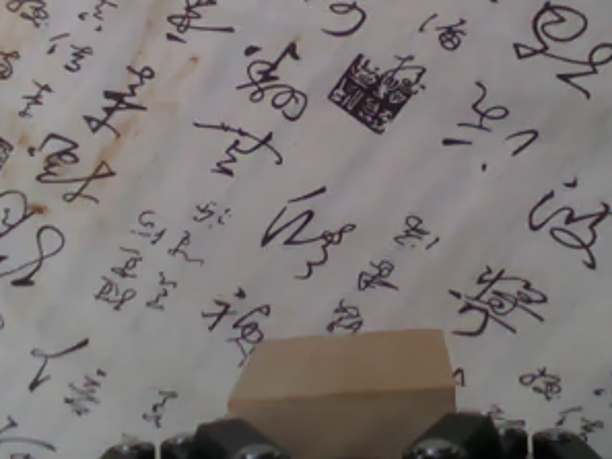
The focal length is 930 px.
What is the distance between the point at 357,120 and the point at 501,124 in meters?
0.065

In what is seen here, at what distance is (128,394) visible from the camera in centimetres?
48.7

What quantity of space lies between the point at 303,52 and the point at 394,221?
88mm

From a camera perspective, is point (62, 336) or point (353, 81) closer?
point (353, 81)

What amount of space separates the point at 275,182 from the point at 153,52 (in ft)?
0.268

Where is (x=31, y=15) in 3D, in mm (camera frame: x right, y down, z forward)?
(-127, -99, 435)

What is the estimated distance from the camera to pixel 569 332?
0.430 metres

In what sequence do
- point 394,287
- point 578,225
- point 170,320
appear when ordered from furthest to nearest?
1. point 170,320
2. point 394,287
3. point 578,225

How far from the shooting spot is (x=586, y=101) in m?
0.394

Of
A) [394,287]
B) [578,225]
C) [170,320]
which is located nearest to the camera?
[578,225]

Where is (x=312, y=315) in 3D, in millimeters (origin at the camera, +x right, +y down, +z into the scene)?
(3, 42, 454)

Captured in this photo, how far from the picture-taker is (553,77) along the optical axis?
0.394 metres

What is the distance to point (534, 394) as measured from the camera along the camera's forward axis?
44.3 cm

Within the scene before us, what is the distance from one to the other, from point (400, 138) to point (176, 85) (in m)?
0.107

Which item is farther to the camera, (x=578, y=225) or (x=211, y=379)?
(x=211, y=379)

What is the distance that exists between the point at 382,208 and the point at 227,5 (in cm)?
11.6

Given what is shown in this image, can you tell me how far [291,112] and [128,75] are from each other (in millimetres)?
78

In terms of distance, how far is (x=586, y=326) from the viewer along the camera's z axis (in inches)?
16.80

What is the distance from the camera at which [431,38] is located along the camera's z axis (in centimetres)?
39.8

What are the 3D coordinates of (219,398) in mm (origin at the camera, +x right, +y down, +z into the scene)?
(-43, 84, 477)

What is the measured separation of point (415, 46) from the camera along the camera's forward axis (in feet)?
1.314

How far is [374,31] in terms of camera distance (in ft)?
1.323
